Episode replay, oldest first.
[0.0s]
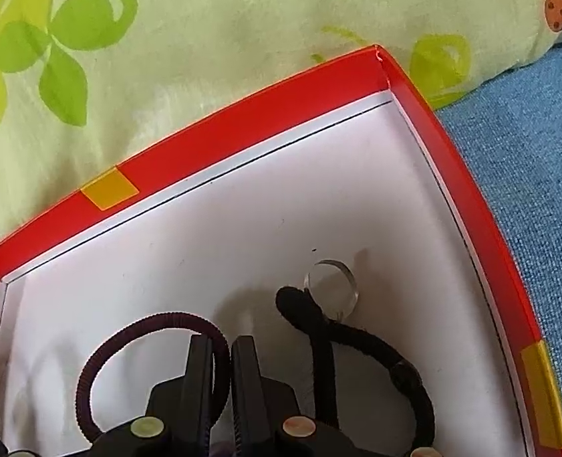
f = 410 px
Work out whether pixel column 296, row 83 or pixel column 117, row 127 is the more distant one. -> Pixel column 117, row 127
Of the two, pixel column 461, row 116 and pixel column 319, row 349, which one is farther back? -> Pixel column 461, row 116
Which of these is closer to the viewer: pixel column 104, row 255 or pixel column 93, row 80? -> Pixel column 93, row 80
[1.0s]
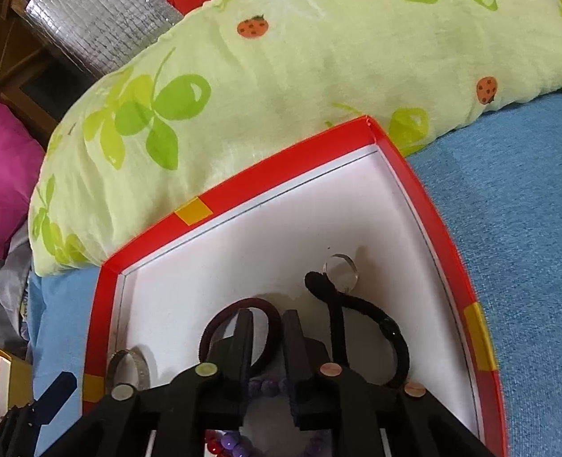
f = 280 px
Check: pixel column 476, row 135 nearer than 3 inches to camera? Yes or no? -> No
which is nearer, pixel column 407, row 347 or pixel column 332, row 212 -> Pixel column 407, row 347
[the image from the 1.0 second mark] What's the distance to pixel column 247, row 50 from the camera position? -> Roughly 5.4 inches
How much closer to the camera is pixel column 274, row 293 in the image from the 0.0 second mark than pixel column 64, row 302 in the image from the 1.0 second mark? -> 7.3 inches
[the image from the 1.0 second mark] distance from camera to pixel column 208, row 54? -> Roughly 5.7 inches
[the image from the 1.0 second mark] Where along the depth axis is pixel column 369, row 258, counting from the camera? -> Roughly 5.2 inches
